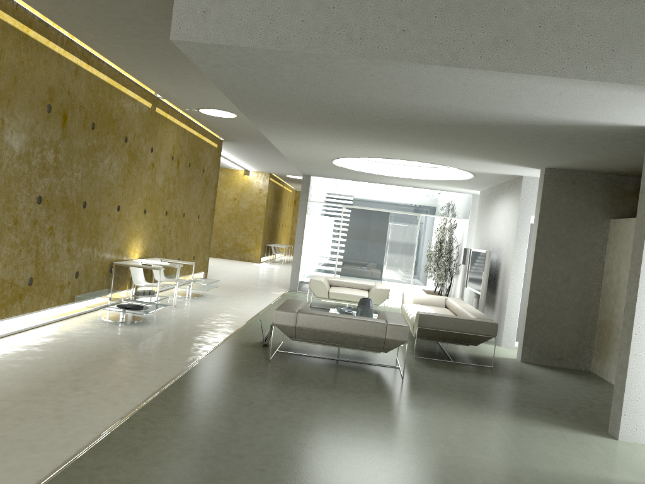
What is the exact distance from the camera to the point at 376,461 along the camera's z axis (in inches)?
147

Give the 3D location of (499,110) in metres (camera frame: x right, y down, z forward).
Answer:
(1.53, -1.14, 4.84)

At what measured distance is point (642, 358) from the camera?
4770mm

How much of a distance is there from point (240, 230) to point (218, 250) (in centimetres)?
111

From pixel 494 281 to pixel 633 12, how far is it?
21.1 ft

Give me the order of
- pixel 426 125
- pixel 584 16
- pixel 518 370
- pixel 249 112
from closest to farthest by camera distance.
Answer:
pixel 584 16, pixel 426 125, pixel 249 112, pixel 518 370

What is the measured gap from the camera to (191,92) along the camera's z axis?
8.36 meters

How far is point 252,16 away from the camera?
3894mm

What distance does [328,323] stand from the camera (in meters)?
6.06

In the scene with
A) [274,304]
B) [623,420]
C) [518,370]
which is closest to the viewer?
[623,420]

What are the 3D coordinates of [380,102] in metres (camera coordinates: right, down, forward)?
(0.52, -1.26, 5.06)

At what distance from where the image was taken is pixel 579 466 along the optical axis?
408 centimetres

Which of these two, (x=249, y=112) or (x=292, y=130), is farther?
(x=292, y=130)

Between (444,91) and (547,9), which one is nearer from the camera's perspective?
(547,9)

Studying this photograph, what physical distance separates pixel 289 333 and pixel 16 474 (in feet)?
11.3

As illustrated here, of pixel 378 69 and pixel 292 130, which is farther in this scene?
pixel 292 130

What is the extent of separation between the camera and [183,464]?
11.0 feet

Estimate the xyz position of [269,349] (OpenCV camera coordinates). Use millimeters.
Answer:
(-636, 1283, 6672)

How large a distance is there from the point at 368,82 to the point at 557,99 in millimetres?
1454

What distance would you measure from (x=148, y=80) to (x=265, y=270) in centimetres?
1016

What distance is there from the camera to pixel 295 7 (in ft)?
12.7

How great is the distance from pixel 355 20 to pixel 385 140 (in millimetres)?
3257

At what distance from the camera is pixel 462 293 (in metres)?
11.3
